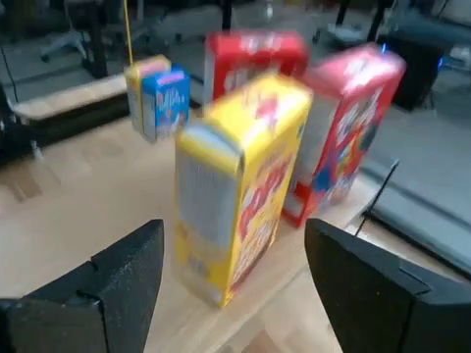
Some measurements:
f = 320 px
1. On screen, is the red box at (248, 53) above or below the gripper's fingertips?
Above.
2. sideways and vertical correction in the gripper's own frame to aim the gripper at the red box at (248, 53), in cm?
Right by 1.7 cm, then up by 5.9 cm.
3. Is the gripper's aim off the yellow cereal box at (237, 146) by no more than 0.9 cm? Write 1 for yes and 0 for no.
0
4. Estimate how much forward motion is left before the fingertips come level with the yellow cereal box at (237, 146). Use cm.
3.4 cm.
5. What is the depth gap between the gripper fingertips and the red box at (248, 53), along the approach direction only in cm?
14.5 cm.
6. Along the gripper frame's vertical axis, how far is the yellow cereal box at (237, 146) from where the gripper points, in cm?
Up by 2.1 cm.
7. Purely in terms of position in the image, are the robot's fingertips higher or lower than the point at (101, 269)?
Higher.
